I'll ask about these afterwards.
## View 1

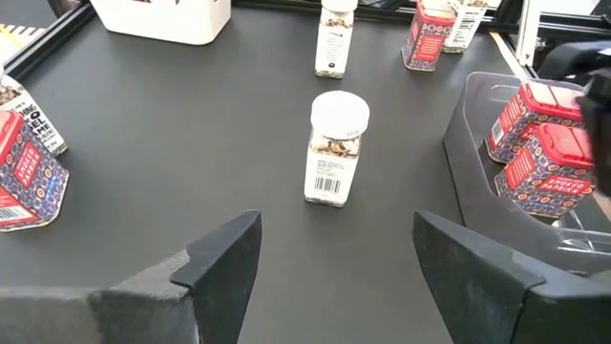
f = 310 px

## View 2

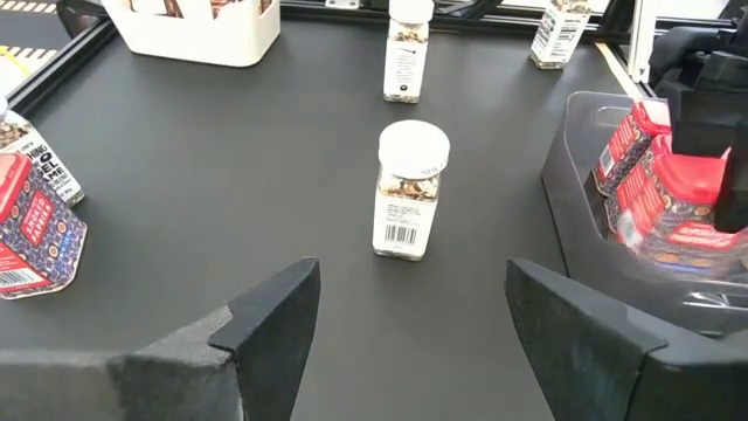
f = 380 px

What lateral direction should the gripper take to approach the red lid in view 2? right
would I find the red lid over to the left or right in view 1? right
